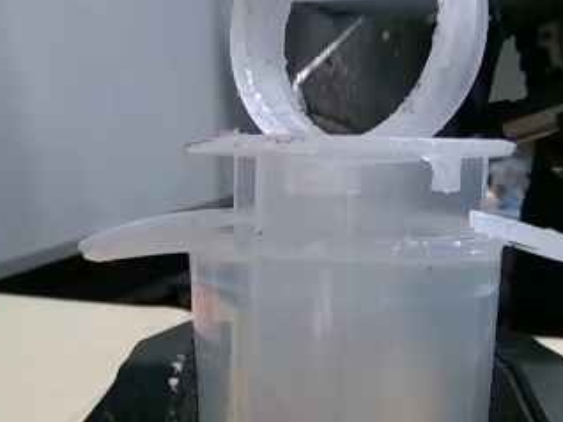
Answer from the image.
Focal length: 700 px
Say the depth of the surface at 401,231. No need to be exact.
approximately 7 cm
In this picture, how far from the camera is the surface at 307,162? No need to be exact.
approximately 7 cm
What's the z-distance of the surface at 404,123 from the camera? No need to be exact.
approximately 9 cm
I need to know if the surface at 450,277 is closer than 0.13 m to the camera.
yep
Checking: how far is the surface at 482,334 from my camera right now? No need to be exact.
approximately 8 cm
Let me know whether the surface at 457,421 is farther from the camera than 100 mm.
nope
